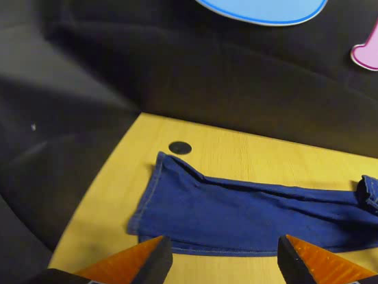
Find the distance between the spot at (x=69, y=101) and the jeans @ (x=262, y=216).

0.474 m

Quick one: depth of the jeans @ (x=262, y=216)?

0.362 m

Is the spot at (x=69, y=101) further back in the scene than the spot at (x=155, y=226)?

yes

Quick one: depth of the spot at (x=239, y=63)?

0.432 m

How far does the camera sit from the spot at (x=375, y=9)?

0.256 m

Estimate depth: the spot at (x=261, y=278).

0.253 m

